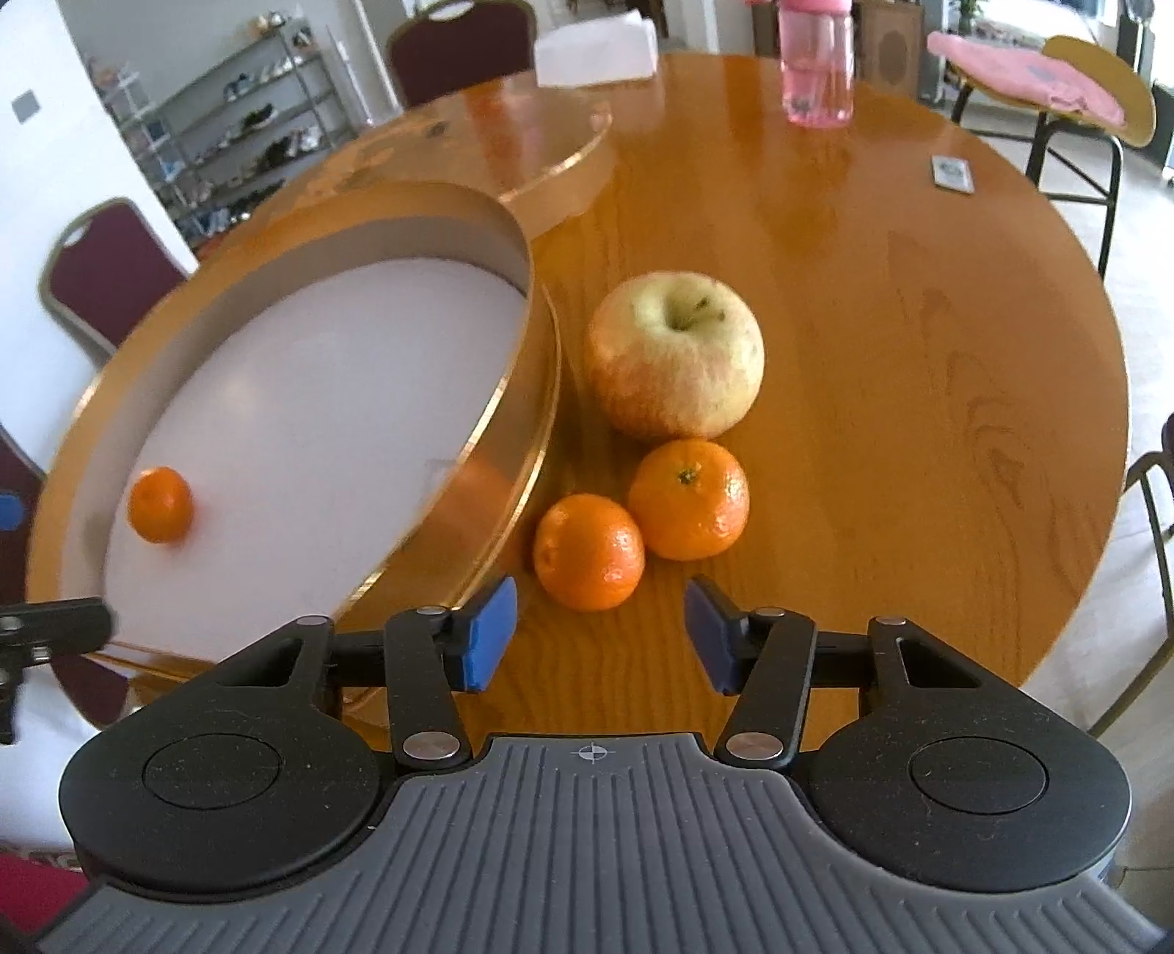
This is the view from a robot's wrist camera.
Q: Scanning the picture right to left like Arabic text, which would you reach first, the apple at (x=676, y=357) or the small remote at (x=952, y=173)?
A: the small remote
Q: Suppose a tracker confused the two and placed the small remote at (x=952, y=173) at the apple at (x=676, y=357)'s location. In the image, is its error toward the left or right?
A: left
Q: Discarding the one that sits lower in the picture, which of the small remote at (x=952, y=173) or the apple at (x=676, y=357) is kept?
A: the small remote
